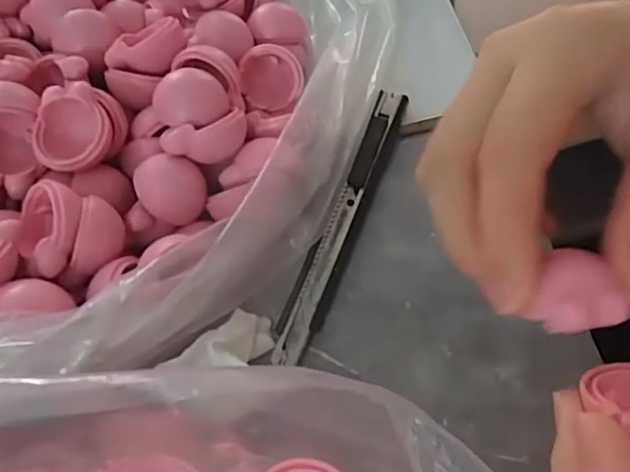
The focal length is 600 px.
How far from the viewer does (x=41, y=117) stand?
23.4 cm

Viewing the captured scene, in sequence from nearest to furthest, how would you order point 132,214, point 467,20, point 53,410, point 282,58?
1. point 53,410
2. point 132,214
3. point 282,58
4. point 467,20

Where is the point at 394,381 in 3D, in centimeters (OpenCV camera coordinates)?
(2.9, 5.3, 21.8)

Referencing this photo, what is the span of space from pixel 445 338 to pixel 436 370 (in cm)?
1.3

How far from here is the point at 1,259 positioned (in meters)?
0.20

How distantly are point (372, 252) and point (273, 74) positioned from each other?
0.306 ft

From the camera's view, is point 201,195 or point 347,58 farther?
point 347,58

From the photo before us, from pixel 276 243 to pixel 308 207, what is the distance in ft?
0.07

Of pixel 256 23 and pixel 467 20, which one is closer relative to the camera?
pixel 256 23

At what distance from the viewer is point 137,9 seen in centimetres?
29.1

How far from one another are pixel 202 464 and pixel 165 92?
14.4cm

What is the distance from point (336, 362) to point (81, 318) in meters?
0.09

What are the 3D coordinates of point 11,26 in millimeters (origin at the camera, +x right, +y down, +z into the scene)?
(-136, -94, 281)

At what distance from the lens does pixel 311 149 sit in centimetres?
24.5

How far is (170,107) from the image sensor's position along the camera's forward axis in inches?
9.44

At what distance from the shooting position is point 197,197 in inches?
9.40

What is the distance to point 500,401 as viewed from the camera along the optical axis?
0.21 metres

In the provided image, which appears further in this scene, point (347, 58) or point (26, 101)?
point (347, 58)

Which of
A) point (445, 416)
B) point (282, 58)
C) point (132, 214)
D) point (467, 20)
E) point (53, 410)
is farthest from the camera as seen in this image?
point (467, 20)

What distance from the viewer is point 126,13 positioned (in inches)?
11.43

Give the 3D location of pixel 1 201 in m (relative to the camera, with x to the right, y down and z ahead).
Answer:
(-0.117, -0.013, 0.233)

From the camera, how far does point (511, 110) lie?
0.543 ft

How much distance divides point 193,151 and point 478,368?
5.31 inches
